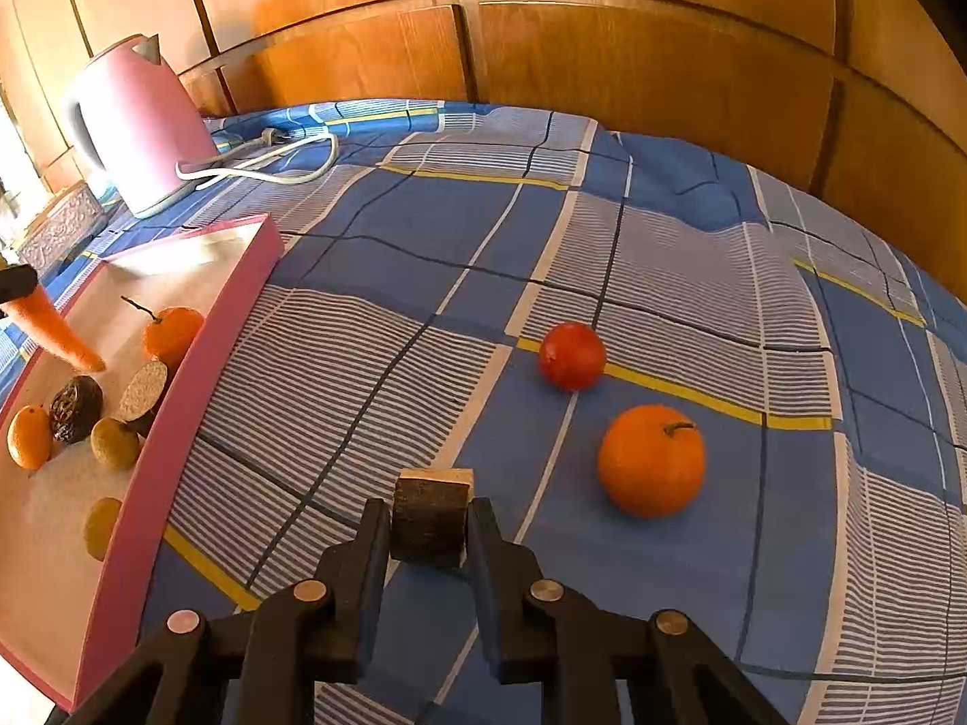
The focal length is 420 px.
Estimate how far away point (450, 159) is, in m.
0.32
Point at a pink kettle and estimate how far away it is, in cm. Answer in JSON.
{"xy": [130, 115], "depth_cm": 31.1}
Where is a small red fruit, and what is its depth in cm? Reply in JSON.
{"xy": [573, 351], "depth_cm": 16.3}
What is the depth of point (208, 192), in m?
0.40
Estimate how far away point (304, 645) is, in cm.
6.7
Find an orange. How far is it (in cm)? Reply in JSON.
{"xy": [653, 450], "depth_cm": 11.9}
